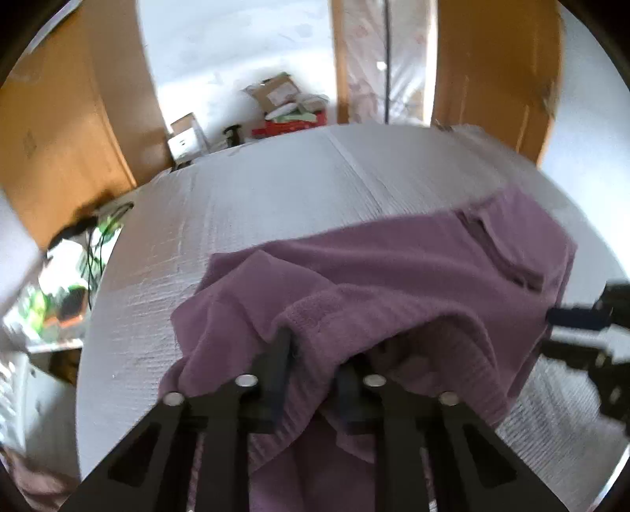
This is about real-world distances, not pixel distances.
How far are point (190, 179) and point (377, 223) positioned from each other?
32.5 cm

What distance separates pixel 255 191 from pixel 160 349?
221 mm

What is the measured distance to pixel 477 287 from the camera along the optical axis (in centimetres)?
15.7

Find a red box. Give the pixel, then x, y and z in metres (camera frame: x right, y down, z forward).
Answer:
(291, 126), at (-0.097, -0.643, 0.948)

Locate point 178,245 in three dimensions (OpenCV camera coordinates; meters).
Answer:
(-0.156, -0.029, 0.251)

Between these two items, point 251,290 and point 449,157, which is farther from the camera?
point 449,157

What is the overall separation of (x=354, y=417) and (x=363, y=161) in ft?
1.132

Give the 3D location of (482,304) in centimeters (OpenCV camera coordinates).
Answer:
(12.6, 2.5, 14.8)

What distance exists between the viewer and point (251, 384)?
0.072 m

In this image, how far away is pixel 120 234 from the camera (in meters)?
0.291

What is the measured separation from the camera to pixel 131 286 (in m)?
0.221

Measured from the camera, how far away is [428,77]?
4.022 feet

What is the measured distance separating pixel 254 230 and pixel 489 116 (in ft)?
4.832

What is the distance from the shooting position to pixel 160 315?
7.63 inches

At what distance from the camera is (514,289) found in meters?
0.154

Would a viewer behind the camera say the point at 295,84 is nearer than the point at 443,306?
No

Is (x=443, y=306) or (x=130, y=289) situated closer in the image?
(x=443, y=306)

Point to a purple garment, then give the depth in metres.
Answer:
(394, 272), 0.174 metres

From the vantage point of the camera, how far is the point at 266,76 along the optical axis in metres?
0.935
